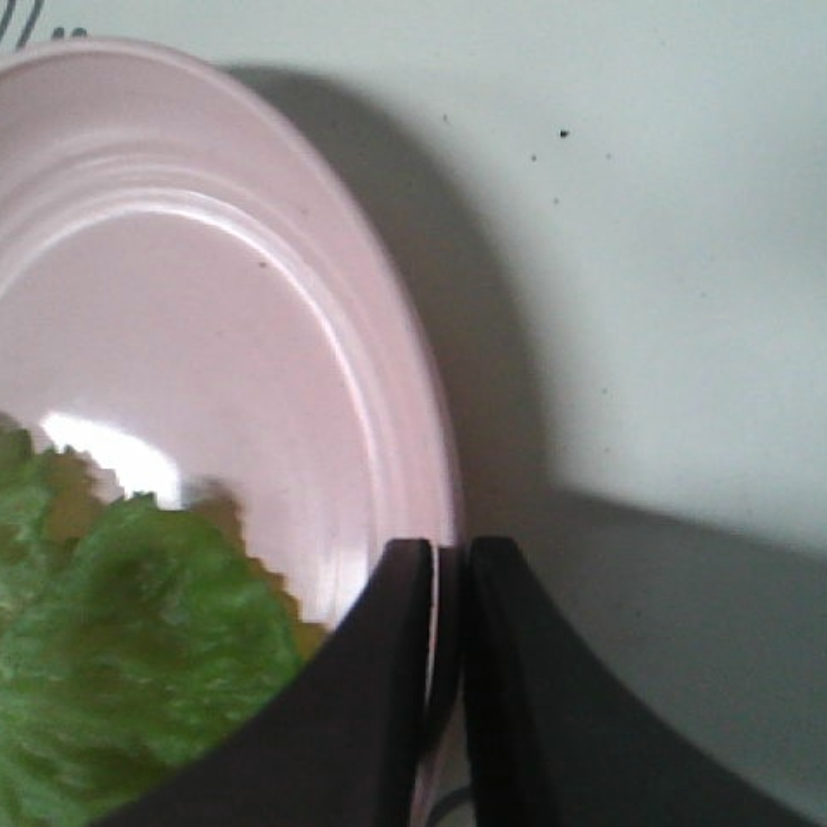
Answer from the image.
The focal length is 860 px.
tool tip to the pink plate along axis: 7.8 cm
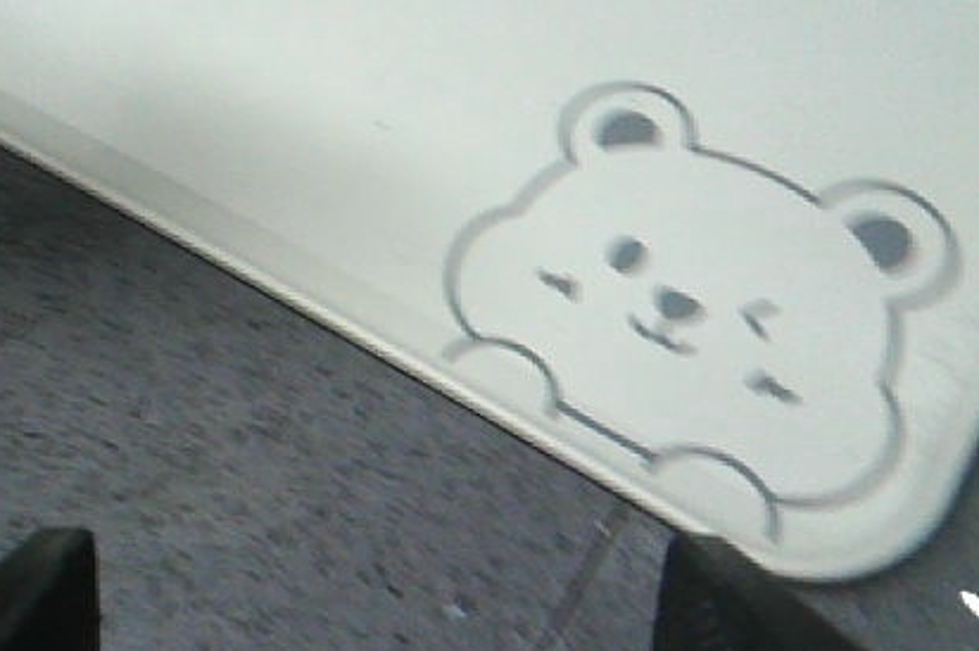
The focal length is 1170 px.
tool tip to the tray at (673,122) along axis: 22.4 cm
